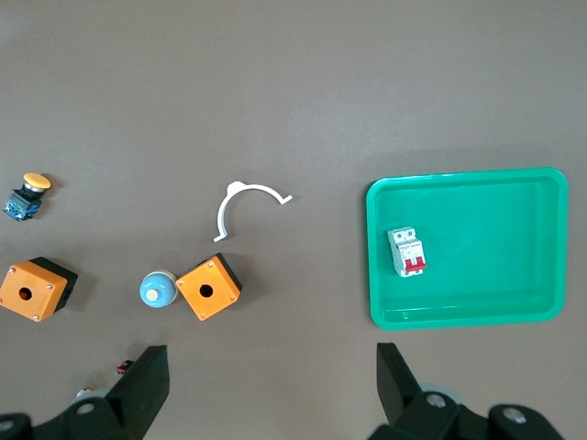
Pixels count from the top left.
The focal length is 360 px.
Prompt: camera to the surface at column 324, row 192 distance pls
Use centimeters.
Response: Depth: 61 cm.

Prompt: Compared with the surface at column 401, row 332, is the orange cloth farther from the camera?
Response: No orange cloth in view, so I can't say.

Prompt: Give an estimate of the distance between the surface at column 26, row 411 and the surface at column 256, row 227. Use centimeters.
Response: Around 57 cm.

Prompt: Locate the breaker with one point.
Response: column 408, row 252

